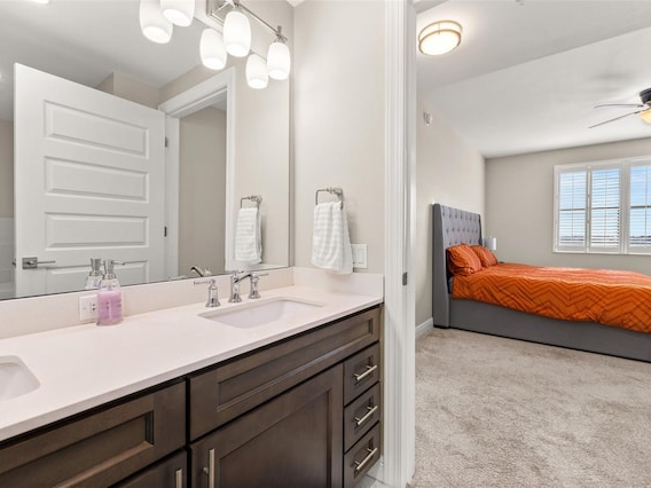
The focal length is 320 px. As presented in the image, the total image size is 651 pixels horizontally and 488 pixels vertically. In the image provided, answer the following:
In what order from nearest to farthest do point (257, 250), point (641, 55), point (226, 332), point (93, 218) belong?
point (226, 332) < point (93, 218) < point (257, 250) < point (641, 55)

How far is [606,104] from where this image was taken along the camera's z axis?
341 cm

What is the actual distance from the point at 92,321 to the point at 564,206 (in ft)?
21.9

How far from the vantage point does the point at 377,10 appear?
150cm

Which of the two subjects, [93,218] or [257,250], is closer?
[93,218]

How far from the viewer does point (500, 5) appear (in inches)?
79.8

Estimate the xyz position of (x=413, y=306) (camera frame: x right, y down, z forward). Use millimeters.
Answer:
(412, 293, 1511)

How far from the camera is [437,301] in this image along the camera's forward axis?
3.78 meters

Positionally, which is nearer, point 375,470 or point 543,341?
point 375,470

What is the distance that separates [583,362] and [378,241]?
2611 millimetres

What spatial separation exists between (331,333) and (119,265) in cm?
82

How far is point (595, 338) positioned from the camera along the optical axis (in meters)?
2.98

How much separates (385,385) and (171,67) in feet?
5.44

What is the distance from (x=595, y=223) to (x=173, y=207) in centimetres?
643

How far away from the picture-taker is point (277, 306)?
59.7 inches

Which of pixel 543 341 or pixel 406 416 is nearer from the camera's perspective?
pixel 406 416

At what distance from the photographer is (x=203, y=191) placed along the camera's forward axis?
1544 mm

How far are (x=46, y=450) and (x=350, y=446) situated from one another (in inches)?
39.4

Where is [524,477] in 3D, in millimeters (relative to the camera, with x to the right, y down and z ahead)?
(927, 1086, 1488)

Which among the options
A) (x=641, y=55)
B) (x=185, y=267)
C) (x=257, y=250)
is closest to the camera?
(x=185, y=267)

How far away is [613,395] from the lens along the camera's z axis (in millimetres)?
2207

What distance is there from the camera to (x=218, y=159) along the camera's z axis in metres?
1.60

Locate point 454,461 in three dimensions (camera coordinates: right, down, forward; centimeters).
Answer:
(64, 108, 160)
